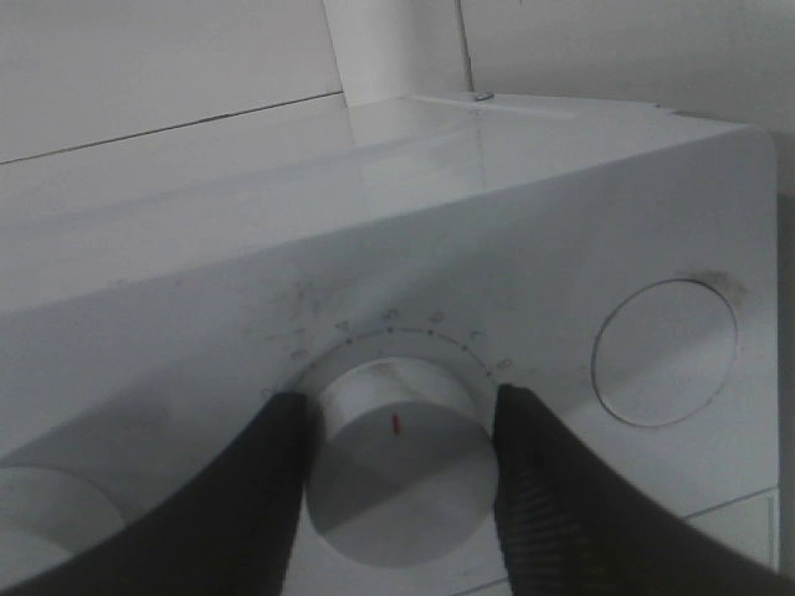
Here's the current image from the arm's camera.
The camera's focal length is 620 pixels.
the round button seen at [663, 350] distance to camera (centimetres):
13.8
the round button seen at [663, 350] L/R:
right
